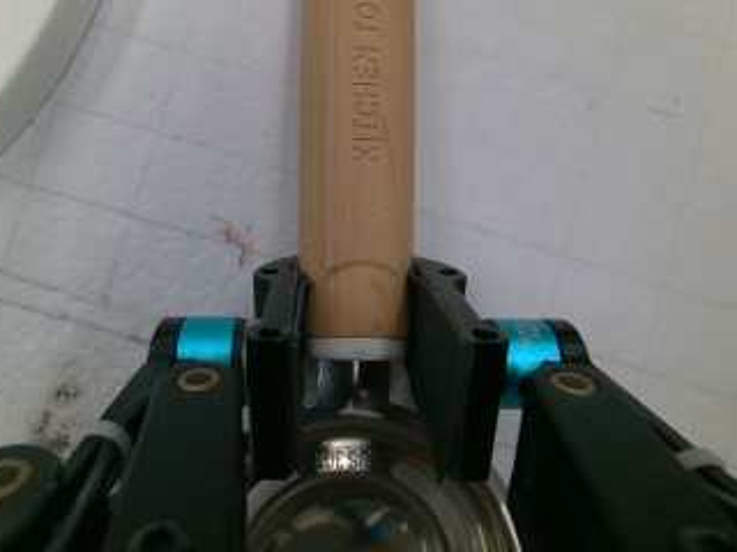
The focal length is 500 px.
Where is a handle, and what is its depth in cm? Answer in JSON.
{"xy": [358, 173], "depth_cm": 8.2}
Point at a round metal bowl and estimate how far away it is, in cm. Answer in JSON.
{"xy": [369, 507], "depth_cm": 8.5}
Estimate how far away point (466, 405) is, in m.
0.070
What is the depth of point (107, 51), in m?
0.112
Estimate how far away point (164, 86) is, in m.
0.112
